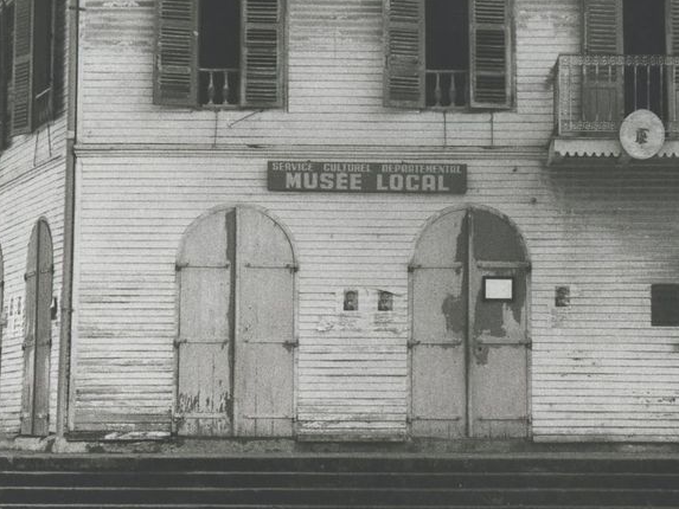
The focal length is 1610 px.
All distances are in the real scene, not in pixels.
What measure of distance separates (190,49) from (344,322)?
3453 millimetres

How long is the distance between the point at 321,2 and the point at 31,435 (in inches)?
242

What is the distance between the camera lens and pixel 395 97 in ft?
57.9

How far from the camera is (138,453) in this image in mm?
16634

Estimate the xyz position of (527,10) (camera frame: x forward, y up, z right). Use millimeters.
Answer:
(17714, 2706, 2083)

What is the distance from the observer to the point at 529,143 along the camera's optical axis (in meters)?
17.7

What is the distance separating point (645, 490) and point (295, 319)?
180 inches

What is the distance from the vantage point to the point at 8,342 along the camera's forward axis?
2025cm

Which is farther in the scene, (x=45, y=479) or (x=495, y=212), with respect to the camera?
(x=495, y=212)

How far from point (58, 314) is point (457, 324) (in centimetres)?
442

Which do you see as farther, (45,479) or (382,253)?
(382,253)

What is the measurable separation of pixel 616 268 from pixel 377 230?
266 cm

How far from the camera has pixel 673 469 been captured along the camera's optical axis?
49.1 feet

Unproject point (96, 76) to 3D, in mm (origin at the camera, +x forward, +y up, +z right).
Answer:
(17672, 1954, -2660)

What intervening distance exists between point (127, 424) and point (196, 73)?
12.8ft

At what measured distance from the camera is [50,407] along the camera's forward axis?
1838 centimetres

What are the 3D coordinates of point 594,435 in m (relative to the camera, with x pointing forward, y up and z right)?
(17.42, -1.96, 2.76)

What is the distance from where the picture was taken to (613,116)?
17.6m

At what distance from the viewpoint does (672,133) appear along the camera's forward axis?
16979 millimetres

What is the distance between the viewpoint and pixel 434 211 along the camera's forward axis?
17678mm
